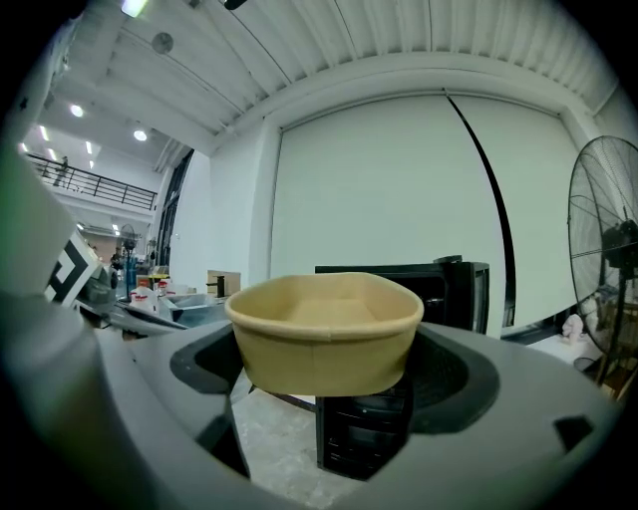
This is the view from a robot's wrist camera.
In this photo, of the point at <265, 373> and the black mini fridge located at <453, 297>, the one closer to the camera is the point at <265, 373>.
In this photo, of the point at <328, 157> and the point at <189, 286>, the one closer to the camera is the point at <328, 157>.
When the point at <319, 212> and the point at <395, 253> are compared by camera distance, the farther is the point at <319, 212>.
The point at <230, 246> lies at roughly 1229 mm from the camera.
The z-distance from the camera to the point at <352, 250> is 979 mm.
The black mini fridge located at <453, 297> and the point at <352, 250> sit about 723 mm from each other.
